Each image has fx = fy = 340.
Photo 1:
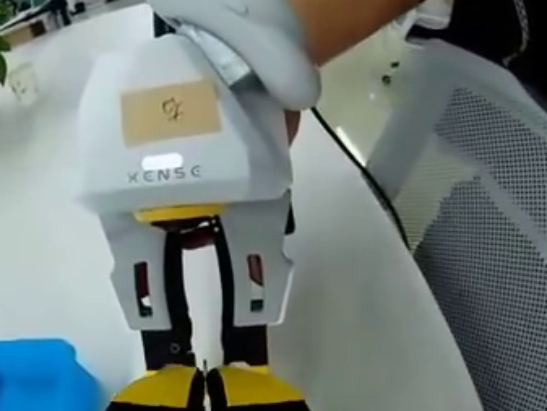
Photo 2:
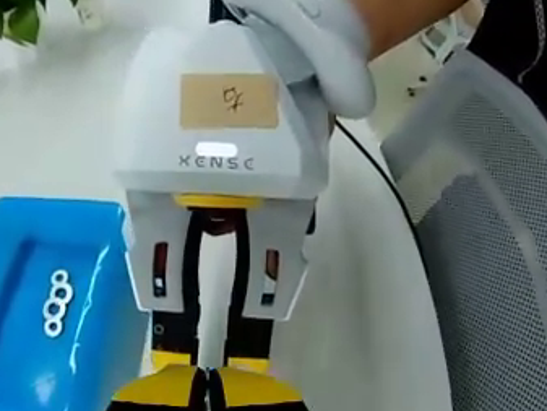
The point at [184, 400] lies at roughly 8.1 cm from the camera.
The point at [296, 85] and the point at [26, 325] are 25.1 cm apart.
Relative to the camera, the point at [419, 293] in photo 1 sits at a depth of 25.5 cm.
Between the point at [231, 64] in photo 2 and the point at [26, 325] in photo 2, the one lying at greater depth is the point at [26, 325] in photo 2.
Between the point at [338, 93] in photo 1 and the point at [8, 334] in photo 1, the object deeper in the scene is the point at [338, 93] in photo 1.
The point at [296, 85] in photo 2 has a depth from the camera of 9.6 cm.
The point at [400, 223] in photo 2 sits 32.6 cm from the camera.
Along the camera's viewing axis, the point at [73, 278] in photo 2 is 23.4 cm out.
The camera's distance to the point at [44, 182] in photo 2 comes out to 30.3 cm.
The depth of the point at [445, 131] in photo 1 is 28.9 cm.
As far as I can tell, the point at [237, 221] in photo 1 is 14.6 cm from the camera.
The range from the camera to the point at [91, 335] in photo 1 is 22.5 cm.
